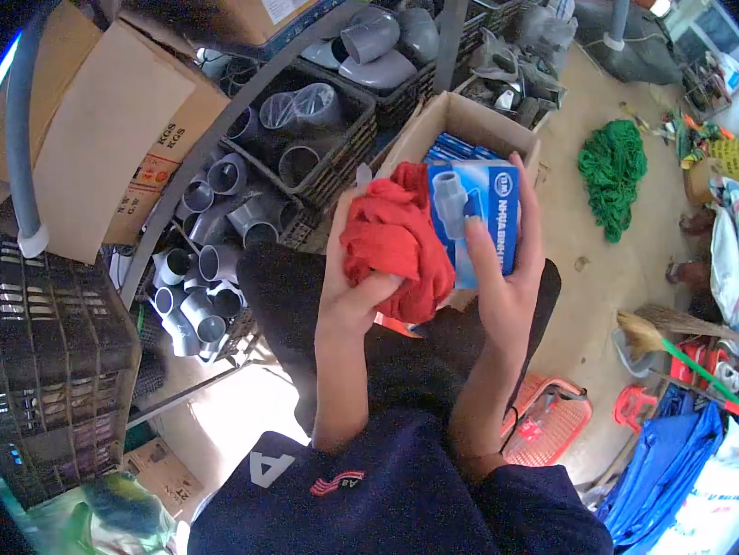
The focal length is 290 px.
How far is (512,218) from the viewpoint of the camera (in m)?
0.190

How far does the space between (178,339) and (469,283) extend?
869 millimetres

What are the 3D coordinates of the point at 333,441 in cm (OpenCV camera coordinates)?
(-4.4, 18.6, 28.5)

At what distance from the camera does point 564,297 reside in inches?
39.26

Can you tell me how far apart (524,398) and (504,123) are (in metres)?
0.830

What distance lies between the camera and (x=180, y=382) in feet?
3.964

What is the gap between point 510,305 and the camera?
0.661ft

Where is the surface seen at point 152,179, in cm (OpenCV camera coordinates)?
(-25.0, -11.2, 24.2)

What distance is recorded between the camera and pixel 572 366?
96.4 cm

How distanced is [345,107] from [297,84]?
18.7 centimetres

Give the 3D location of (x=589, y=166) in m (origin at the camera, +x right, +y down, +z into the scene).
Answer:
(0.950, -0.491, 0.895)

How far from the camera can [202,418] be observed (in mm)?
1167

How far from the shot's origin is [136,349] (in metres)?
1.045

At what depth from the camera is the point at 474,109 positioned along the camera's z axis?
1.801ft

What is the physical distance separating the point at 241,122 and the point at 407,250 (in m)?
0.845

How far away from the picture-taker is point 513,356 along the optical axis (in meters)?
0.226
